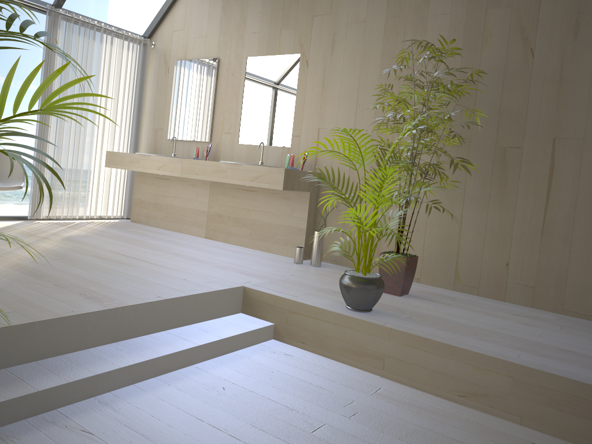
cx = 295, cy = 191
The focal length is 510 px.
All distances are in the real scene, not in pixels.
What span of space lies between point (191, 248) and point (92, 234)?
956 millimetres

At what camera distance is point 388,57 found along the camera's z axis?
13.7ft

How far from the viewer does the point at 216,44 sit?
210 inches

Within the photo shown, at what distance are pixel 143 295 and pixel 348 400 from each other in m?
1.21

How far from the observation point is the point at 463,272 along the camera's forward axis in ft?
12.4

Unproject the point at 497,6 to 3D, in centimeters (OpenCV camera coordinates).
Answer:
(146, -134, 370)

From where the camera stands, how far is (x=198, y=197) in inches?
206

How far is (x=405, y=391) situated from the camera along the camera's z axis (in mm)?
2499

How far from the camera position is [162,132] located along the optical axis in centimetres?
578

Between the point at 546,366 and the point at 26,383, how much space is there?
7.11 ft

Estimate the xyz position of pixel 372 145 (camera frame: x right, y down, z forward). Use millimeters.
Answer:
(412, -244, 2756)

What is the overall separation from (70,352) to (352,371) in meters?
1.38

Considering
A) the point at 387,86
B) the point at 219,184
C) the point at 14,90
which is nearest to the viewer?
the point at 387,86

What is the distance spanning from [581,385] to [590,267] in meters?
1.41

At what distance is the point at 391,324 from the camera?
2.71 m

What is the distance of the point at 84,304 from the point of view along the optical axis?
247cm

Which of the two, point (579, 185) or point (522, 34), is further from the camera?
point (522, 34)

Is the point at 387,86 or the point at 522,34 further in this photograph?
the point at 387,86

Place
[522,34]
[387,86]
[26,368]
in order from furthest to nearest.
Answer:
[387,86], [522,34], [26,368]

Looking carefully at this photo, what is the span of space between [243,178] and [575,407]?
292 centimetres

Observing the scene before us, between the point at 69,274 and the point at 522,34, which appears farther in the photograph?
the point at 522,34

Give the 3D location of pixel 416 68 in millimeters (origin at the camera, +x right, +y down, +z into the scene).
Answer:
(952, -970, 4044)

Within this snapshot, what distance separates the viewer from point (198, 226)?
5.21 m
